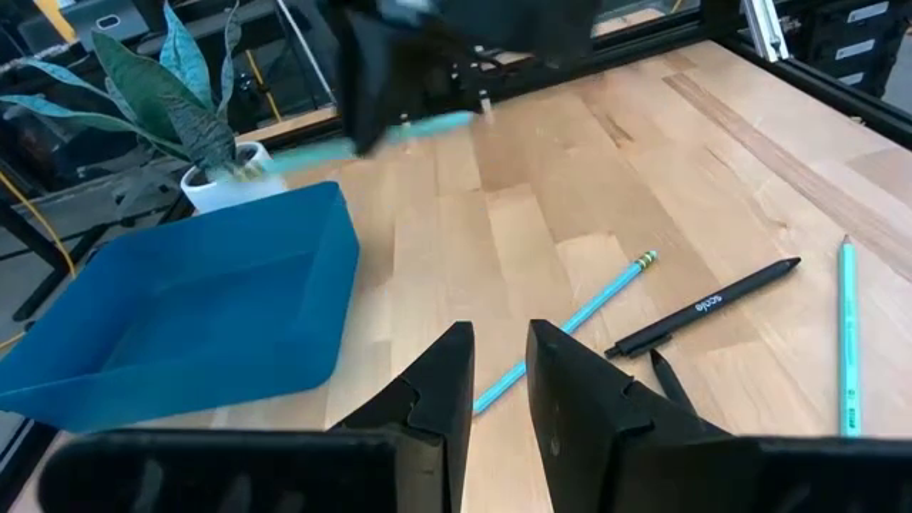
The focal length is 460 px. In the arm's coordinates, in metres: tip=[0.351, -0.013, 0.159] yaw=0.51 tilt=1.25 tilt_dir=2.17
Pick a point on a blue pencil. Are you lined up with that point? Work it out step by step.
Blue pencil: at (492, 394)
Spot straight below the gripper: below the picture
Offset right in the picture ≈ -0.034 m
Offset up in the picture ≈ 0.101 m
Picture right, in the arm's axes = (cos(yaw), sin(yaw)) = (cos(0.51), sin(0.51)) = (0.873, 0.488)
Picture up, in the arm's axes = (-sin(yaw), cos(yaw)) = (-0.488, 0.873)
Move = offset right × picture right + offset up × picture up = -0.034 × (0.873, 0.488) + 0.101 × (-0.488, 0.873) = (-0.079, 0.072) m
Target = tip + move = (0.351, -0.013) + (-0.079, 0.072) = (0.272, 0.059) m
Distance to move = √((-0.079)² + 0.072²) = 0.107 m
Lined up (within 0.02 m)? 0.107 ≥ 0.02, so no
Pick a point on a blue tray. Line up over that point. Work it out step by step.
Blue tray: at (191, 325)
Spot straight below the gripper: below the picture
Offset right in the picture ≈ -0.314 m
Offset up in the picture ≈ 0.221 m
Picture right, in the arm's axes = (cos(yaw), sin(yaw)) = (cos(0.51), sin(0.51)) = (0.873, 0.488)
Picture up, in the arm's axes = (-sin(yaw), cos(yaw)) = (-0.488, 0.873)
Move = offset right × picture right + offset up × picture up = -0.314 × (0.873, 0.488) + 0.221 × (-0.488, 0.873) = (-0.382, 0.040) m
Target = tip + move = (0.351, -0.013) + (-0.382, 0.040) = (-0.031, 0.027) m
Distance to move = √((-0.382)² + 0.040²) = 0.384 m
Already lined up (within 0.02 m)? 0.384 ≥ 0.02, so no
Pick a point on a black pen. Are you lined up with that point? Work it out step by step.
Black pen: at (653, 335)
Spot straight below the gripper: below the picture
Offset right in the picture ≈ 0.071 m
Offset up in the picture ≈ 0.121 m
Picture right, in the arm's axes = (cos(yaw), sin(yaw)) = (cos(0.51), sin(0.51)) = (0.873, 0.488)
Picture up, in the arm's axes = (-sin(yaw), cos(yaw)) = (-0.488, 0.873)
Move = offset right × picture right + offset up × picture up = 0.071 × (0.873, 0.488) + 0.121 × (-0.488, 0.873) = (0.003, 0.140) m
Target = tip + move = (0.351, -0.013) + (0.003, 0.140) = (0.354, 0.127) m
Distance to move = √(0.003² + 0.140²) = 0.140 m
Lined up (within 0.02 m)? 0.140 ≥ 0.02, so no
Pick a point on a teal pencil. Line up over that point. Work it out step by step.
Teal pencil: at (850, 385)
Spot straight below the gripper: below the picture
Offset right in the picture ≈ 0.155 m
Offset up in the picture ≈ 0.072 m
Picture right, in the arm's axes = (cos(yaw), sin(yaw)) = (cos(0.51), sin(0.51)) = (0.873, 0.488)
Picture up, in the arm's axes = (-sin(yaw), cos(yaw)) = (-0.488, 0.873)
Move = offset right × picture right + offset up × picture up = 0.155 × (0.873, 0.488) + 0.072 × (-0.488, 0.873) = (0.100, 0.138) m
Target = tip + move = (0.351, -0.013) + (0.100, 0.138) = (0.451, 0.125) m
Distance to move = √(0.100² + 0.138²) = 0.170 m
Already lined up (within 0.02 m)? 0.170 ≥ 0.02, so no
